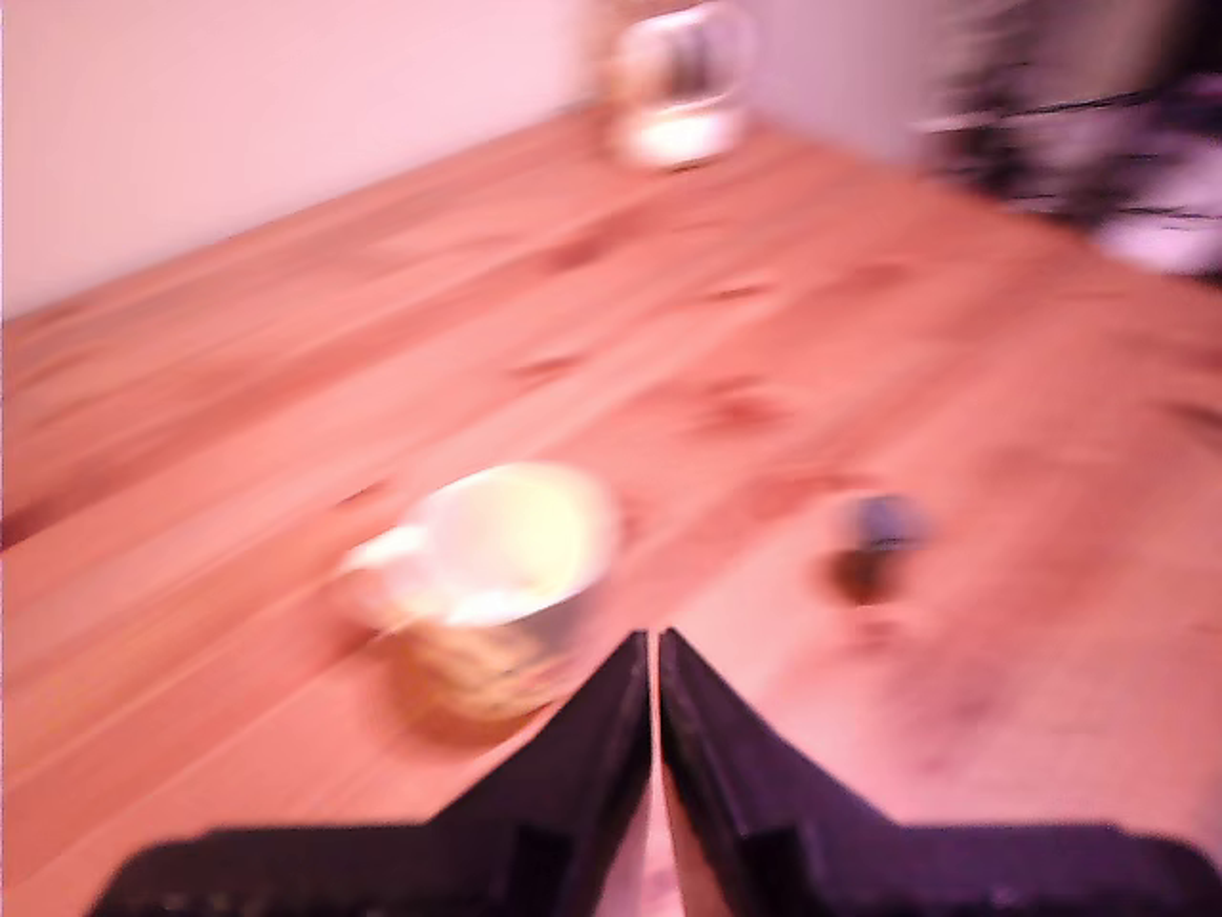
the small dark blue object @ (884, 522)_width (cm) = 3.1
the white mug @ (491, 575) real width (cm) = 13.3
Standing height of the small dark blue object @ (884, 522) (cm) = 4.0
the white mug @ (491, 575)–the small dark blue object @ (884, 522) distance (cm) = 19.4
